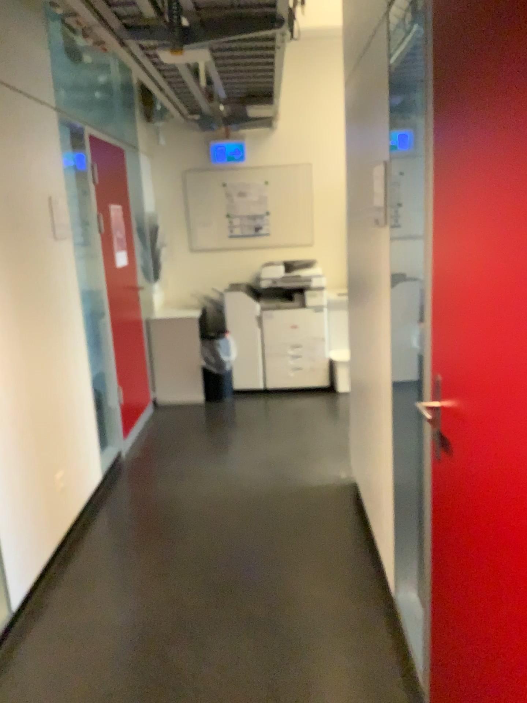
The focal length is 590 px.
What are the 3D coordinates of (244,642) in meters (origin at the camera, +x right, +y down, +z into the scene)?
(-0.07, 1.11, 2.19)

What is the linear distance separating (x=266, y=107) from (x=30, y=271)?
2253mm

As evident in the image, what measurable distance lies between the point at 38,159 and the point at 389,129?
1.63 m

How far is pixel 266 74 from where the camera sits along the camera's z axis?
3.19 meters

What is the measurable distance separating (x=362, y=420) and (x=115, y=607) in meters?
1.36

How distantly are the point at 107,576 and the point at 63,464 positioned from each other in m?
0.60

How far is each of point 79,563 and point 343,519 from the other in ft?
4.29

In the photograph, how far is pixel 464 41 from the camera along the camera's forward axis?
115cm

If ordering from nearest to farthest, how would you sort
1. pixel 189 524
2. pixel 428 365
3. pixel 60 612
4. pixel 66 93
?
pixel 428 365
pixel 60 612
pixel 189 524
pixel 66 93

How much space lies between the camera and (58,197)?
2.99 meters

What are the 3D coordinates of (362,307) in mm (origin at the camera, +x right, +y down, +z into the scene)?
(460, -166, 2717)

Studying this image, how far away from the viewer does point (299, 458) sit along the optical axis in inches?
151

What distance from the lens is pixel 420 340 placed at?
5.96ft

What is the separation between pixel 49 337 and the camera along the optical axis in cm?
282

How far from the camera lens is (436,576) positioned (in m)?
1.48

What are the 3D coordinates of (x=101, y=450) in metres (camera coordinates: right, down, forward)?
(-1.02, 0.68, 3.77)

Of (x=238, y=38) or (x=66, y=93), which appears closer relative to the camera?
(x=238, y=38)

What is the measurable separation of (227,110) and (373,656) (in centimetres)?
355

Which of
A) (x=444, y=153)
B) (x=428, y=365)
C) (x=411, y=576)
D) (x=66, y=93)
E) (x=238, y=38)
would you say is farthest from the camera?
(x=66, y=93)

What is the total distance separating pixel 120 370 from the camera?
4.06 metres

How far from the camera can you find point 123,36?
253cm

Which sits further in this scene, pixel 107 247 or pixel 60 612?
pixel 107 247

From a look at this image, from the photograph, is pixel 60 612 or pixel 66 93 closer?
pixel 60 612
